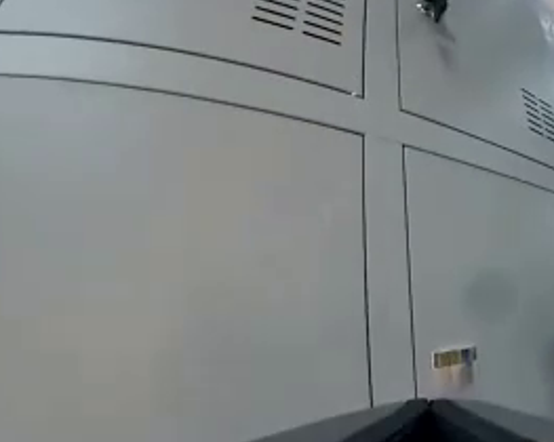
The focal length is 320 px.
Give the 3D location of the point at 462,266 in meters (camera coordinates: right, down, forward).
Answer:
(0.127, 0.032, 0.196)

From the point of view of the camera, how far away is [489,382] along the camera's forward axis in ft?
0.574

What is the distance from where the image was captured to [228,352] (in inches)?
6.14

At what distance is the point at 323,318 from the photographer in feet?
0.553

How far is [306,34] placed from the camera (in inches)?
8.53

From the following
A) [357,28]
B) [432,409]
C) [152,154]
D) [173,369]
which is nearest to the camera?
[432,409]

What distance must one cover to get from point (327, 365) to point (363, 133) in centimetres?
14.6

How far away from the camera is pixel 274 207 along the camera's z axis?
18.0 cm

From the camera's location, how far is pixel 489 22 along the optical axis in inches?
11.55

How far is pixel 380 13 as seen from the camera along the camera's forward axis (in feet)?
0.793

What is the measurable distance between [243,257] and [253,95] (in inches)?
3.76

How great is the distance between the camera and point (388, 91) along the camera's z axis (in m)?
0.221

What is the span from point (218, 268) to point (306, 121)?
10.1 centimetres

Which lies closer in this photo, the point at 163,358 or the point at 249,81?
the point at 163,358

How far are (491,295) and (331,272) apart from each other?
13.1cm

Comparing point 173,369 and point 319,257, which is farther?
point 319,257

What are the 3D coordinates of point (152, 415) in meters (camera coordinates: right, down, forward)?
(-0.064, 0.086, 0.142)

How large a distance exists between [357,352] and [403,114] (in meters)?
0.170

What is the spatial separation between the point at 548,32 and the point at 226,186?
731mm

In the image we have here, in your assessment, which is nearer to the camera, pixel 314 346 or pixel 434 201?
pixel 314 346

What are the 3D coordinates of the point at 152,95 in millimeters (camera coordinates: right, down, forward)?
(-71, -67, 182)

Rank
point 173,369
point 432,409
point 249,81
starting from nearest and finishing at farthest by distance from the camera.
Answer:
point 432,409
point 173,369
point 249,81

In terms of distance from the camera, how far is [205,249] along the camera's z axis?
16.7 centimetres
